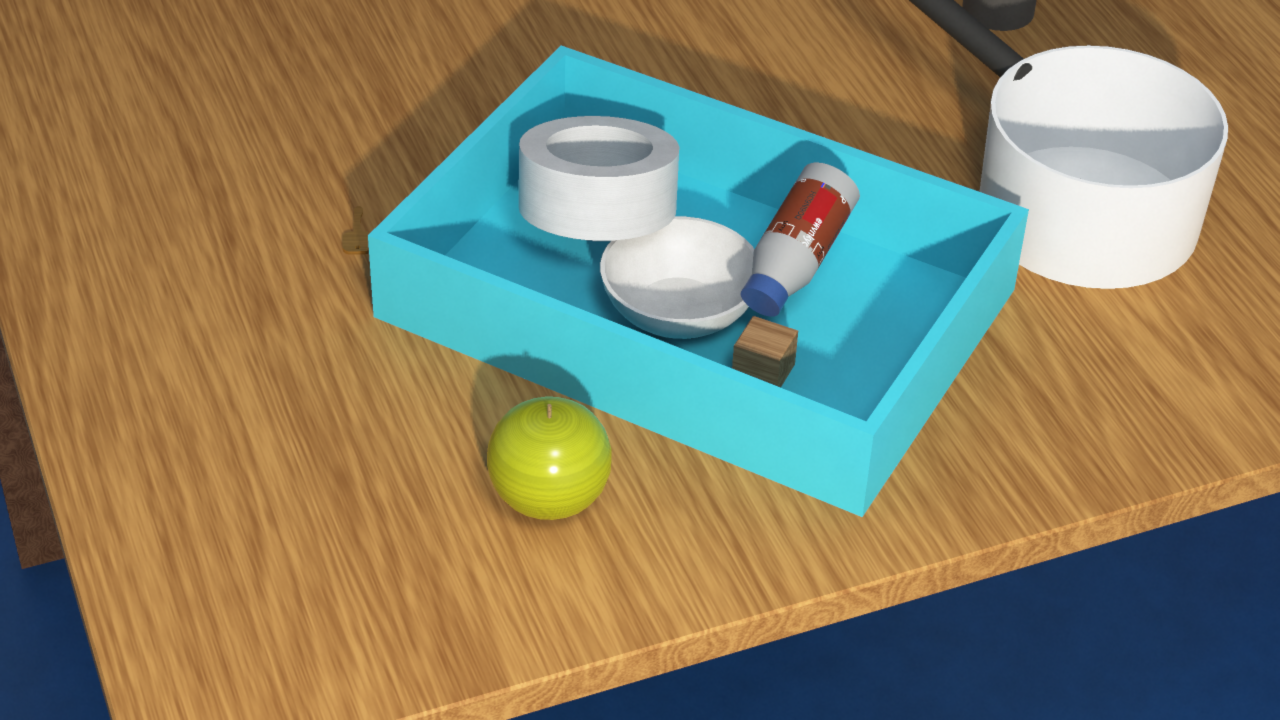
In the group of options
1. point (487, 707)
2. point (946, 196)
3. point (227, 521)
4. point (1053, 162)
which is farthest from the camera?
point (1053, 162)

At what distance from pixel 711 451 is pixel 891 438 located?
0.123 metres

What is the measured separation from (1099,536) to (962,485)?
0.096m

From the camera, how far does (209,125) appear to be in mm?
1776

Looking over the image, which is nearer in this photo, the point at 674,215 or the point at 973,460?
the point at 973,460

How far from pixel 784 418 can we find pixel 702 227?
8.72 inches

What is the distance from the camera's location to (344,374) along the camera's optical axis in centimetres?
157.6

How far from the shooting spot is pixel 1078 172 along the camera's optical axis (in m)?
1.755

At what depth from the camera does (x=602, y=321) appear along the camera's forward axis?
4.957 feet

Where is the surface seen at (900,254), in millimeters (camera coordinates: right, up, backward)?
(191, 77, -1680)

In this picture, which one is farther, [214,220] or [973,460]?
[214,220]

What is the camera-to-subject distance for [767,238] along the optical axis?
1.571 meters

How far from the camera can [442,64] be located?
6.043 feet

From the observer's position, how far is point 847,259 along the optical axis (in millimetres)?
1674

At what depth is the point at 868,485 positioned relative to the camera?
147.5 centimetres

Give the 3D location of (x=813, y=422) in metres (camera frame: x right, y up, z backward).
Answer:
(0.110, -0.040, -1.460)

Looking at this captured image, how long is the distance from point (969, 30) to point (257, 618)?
0.700 meters
